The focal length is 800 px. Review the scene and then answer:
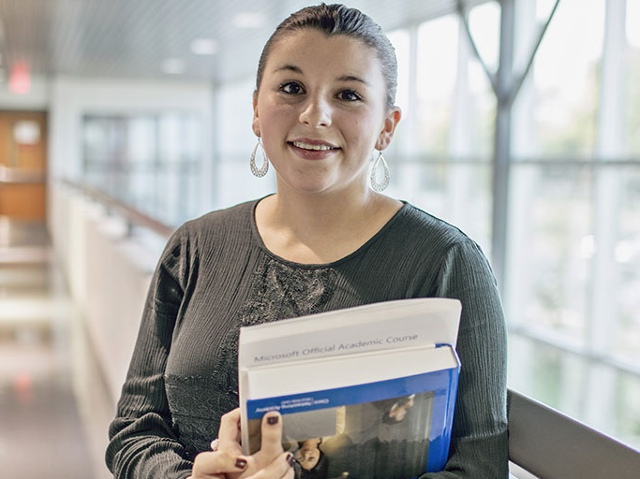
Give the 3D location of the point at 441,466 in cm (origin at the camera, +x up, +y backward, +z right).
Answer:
(-34, -119, 18)

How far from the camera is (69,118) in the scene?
1830cm

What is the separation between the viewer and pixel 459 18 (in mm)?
9904

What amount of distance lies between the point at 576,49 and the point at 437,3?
2.25m

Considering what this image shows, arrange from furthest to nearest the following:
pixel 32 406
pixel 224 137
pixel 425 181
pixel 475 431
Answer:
pixel 224 137 → pixel 425 181 → pixel 32 406 → pixel 475 431

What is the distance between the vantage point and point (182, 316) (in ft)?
4.85

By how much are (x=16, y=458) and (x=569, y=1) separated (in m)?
6.68

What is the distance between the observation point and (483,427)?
1.20m

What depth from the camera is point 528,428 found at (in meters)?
1.18

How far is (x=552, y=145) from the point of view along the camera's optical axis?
8.50 metres

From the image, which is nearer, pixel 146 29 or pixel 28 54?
pixel 146 29

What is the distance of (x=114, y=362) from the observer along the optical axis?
16.3ft

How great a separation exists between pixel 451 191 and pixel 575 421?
947 cm

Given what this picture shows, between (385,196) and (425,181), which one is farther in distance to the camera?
(425,181)

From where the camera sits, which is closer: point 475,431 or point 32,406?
point 475,431

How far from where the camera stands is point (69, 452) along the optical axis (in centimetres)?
430

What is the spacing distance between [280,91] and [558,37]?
24.9ft

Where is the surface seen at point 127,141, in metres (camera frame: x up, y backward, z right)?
(2.38, -19.35, -4.66)

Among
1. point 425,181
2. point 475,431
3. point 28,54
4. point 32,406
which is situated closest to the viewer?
point 475,431

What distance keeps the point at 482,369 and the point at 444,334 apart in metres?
0.18

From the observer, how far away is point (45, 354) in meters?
6.42

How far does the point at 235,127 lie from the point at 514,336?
11.6 metres

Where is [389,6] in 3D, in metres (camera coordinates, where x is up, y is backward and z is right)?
(2.87, -9.79, 0.85)
